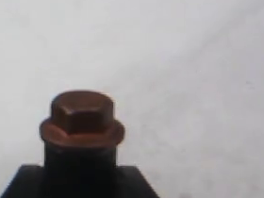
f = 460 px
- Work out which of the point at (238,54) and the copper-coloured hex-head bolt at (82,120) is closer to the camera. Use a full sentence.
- Looking at the point at (238,54) and the copper-coloured hex-head bolt at (82,120), what sits nearer the lens is the copper-coloured hex-head bolt at (82,120).
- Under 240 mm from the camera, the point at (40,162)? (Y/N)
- N
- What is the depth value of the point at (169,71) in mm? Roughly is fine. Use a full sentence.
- Along the camera's viewing axis, the point at (169,71) is 426 mm out.
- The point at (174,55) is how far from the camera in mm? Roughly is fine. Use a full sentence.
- The point at (174,55) has a depth from the camera of 435 mm.
